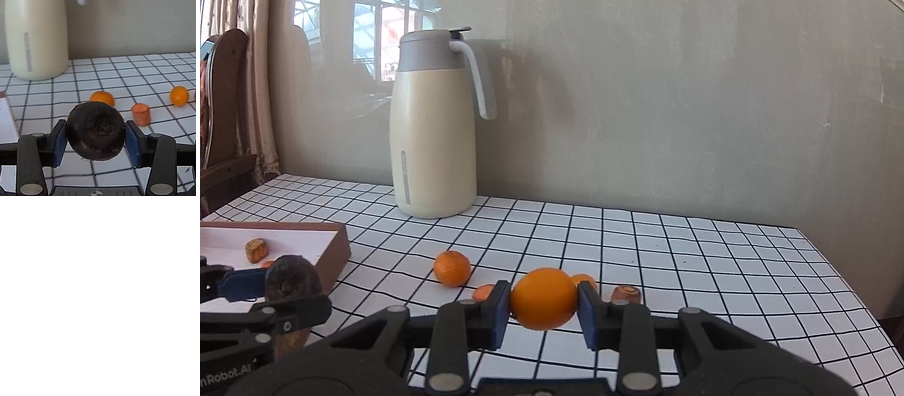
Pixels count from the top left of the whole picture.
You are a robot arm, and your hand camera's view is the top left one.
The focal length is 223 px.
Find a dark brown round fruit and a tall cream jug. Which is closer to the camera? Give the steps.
Dark brown round fruit: pixel (97, 122), depth ≈ 13.7 cm
Tall cream jug: pixel (36, 12), depth ≈ 40.0 cm
Depths: 13.7 < 40.0
Closer: dark brown round fruit
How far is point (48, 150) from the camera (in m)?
0.10
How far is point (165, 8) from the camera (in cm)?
57.6
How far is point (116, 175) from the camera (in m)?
0.23
